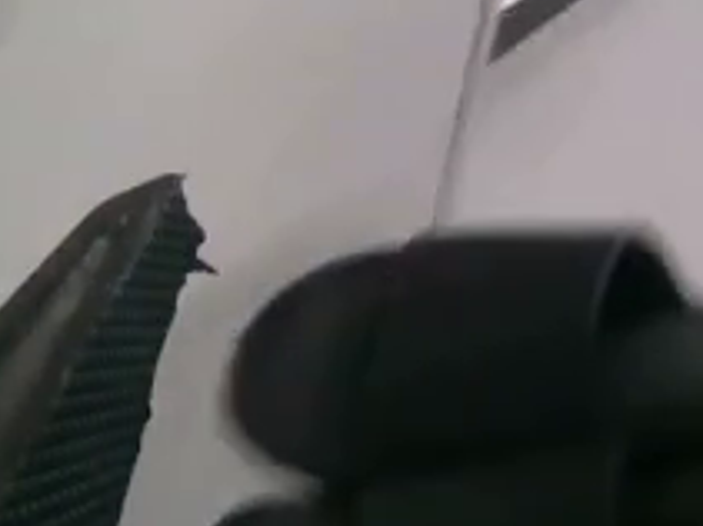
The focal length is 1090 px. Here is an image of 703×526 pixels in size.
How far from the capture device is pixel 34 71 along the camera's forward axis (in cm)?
28.3

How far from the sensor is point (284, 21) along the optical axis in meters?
0.363

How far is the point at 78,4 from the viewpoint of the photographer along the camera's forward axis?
28.6cm

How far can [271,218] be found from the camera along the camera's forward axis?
402 millimetres
